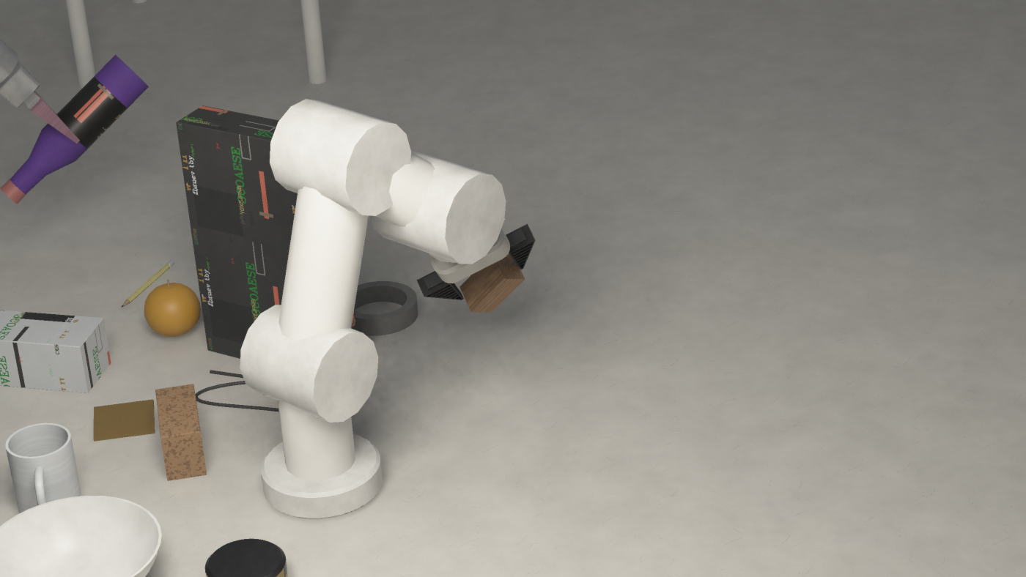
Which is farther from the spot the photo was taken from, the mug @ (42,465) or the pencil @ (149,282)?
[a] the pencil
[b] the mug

[a]

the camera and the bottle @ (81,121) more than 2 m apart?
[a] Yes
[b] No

[a]

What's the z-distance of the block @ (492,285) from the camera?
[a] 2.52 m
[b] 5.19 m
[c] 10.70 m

[a]

